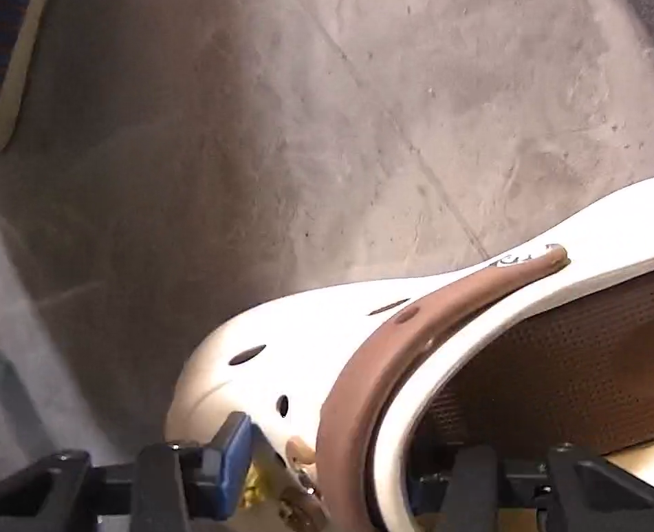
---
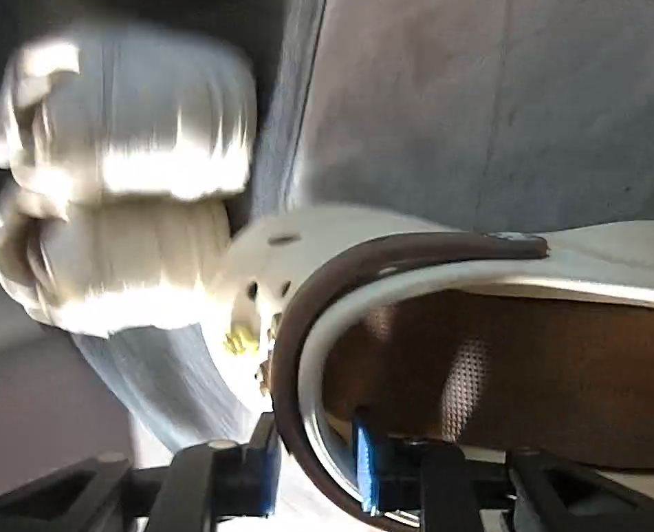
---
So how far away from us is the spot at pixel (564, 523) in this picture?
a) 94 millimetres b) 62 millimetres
b
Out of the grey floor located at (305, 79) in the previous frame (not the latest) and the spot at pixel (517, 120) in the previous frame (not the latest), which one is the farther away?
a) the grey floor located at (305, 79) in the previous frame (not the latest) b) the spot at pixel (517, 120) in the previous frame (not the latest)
a
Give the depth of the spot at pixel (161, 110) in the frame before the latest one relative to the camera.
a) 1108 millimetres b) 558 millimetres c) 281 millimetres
c
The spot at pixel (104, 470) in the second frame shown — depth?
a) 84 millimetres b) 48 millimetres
a
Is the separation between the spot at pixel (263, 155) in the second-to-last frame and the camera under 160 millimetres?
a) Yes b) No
b
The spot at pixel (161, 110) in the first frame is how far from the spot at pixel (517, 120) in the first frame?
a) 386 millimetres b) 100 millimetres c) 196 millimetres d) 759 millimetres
c
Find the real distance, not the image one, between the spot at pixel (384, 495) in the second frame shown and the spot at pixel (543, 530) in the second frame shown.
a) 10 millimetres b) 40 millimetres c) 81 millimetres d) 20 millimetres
b
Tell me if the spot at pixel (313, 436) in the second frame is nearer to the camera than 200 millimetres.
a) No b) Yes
b
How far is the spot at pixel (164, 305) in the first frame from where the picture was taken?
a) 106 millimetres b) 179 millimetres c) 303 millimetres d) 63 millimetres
c
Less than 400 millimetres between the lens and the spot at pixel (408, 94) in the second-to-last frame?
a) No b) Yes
b
